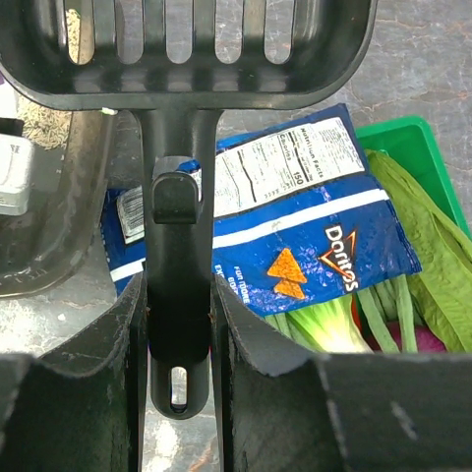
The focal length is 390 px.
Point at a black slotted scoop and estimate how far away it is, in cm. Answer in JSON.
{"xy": [177, 100], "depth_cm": 10.7}
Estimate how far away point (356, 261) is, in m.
0.341
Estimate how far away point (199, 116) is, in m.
0.110
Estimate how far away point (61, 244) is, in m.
0.308
